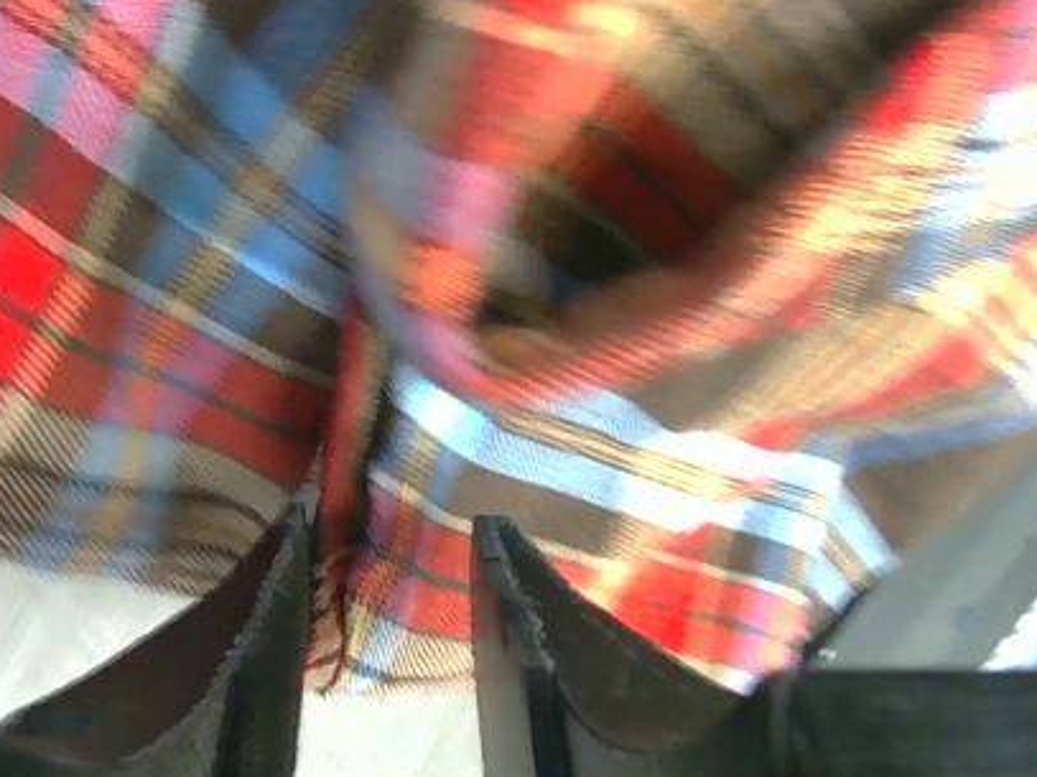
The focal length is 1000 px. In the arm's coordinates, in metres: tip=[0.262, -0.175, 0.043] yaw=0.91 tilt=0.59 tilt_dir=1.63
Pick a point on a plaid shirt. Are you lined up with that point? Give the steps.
Plaid shirt: at (110, 171)
Going straight down, the gripper lands at: (395, 524)
Error right in the picture ≈ -0.033 m
Error up in the picture ≈ 0.057 m
Picture right, in the arm's axes = (cos(yaw), sin(yaw)) = (cos(0.91), sin(0.91)) = (0.614, 0.790)
Picture up, in the arm's axes = (-sin(yaw), cos(yaw)) = (-0.790, 0.614)
Move = error right × picture right + error up × picture up = -0.033 × (0.614, 0.790) + 0.057 × (-0.790, 0.614) = (-0.065, 0.009) m
Goal = tip + move = (0.262, -0.175) + (-0.065, 0.009) = (0.197, -0.166) m
Distance to move = √((-0.065)² + 0.009²) = 0.066 m
Lined up (within 0.02 m)? 0.066 ≥ 0.02, so no
